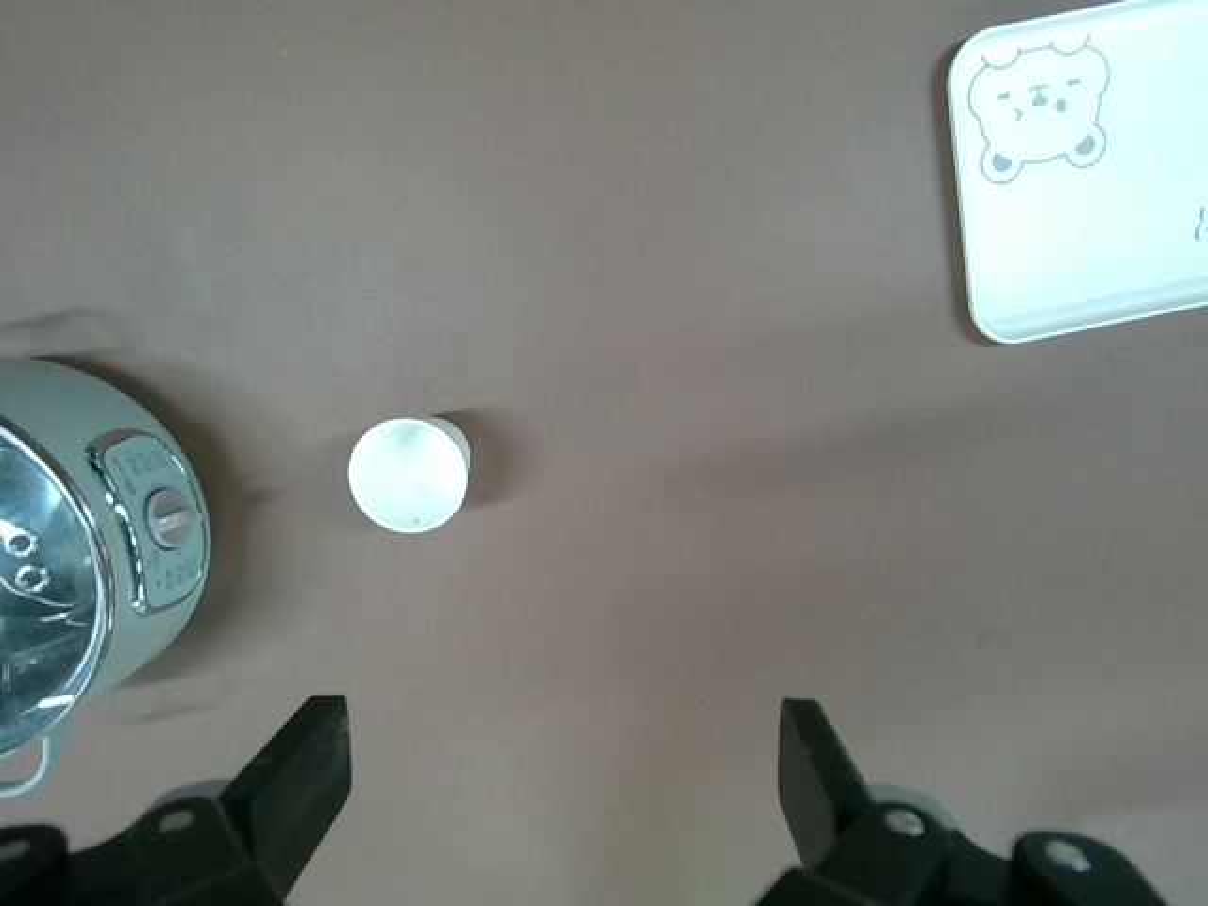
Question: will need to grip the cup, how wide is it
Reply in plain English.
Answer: Roughly 78 millimeters.

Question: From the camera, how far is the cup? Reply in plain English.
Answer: It's about 479 millimeters away.

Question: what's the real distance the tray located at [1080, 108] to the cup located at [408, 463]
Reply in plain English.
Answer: 539 millimeters or so.

